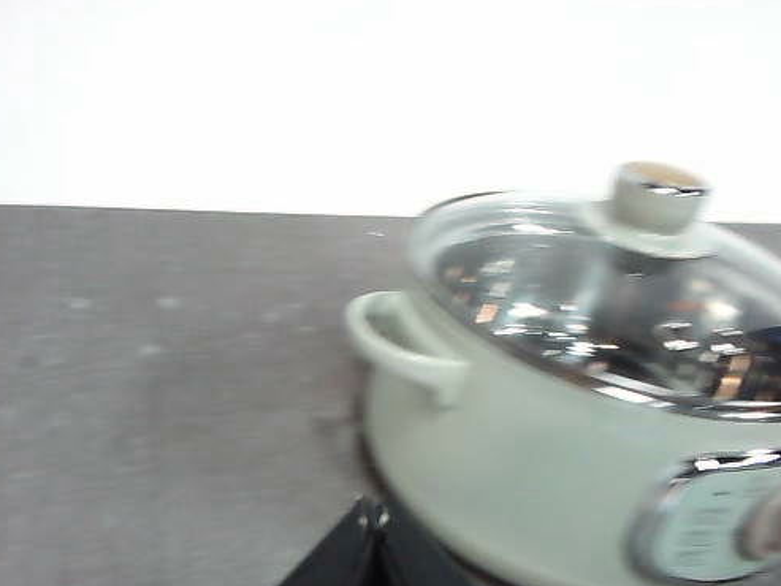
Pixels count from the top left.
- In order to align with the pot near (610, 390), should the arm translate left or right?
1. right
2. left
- 1
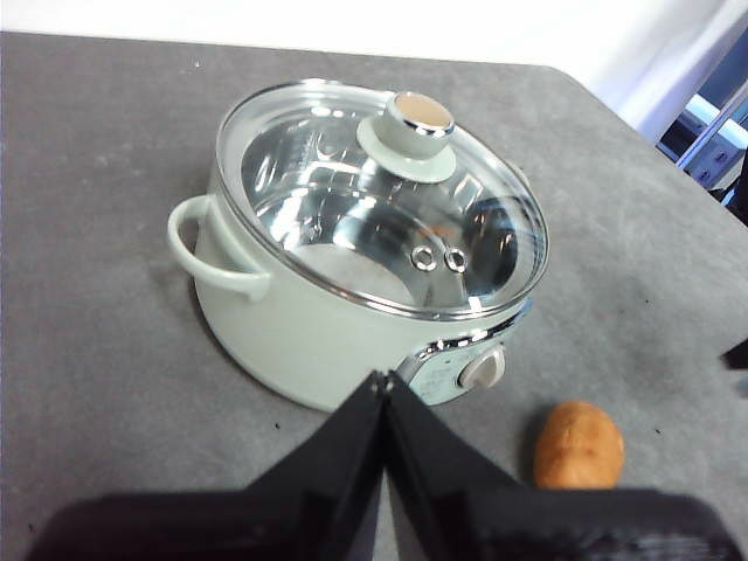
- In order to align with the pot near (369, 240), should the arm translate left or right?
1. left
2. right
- 1
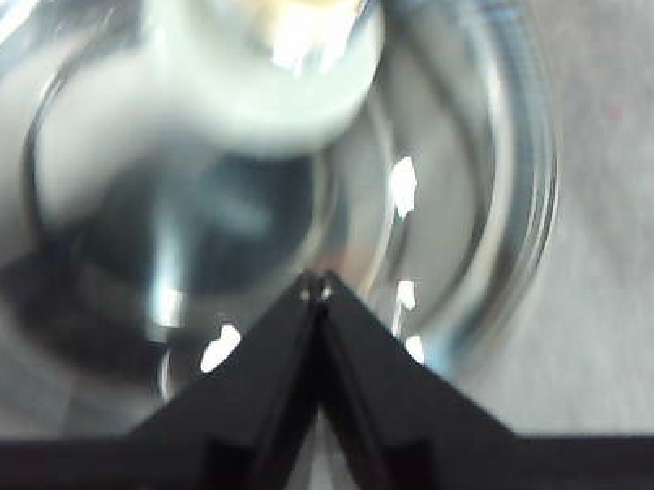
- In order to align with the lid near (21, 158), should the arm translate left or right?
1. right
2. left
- 2
